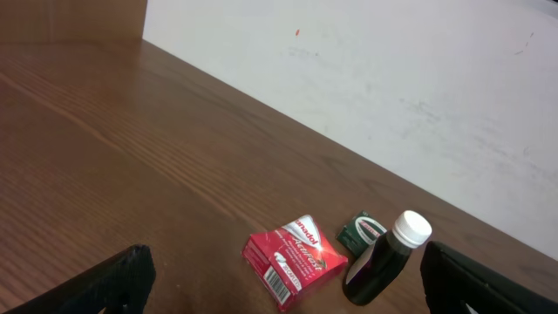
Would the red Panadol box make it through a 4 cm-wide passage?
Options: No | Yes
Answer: No
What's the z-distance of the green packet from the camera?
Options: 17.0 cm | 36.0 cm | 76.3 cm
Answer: 36.0 cm
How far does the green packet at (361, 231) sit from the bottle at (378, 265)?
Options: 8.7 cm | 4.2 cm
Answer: 8.7 cm
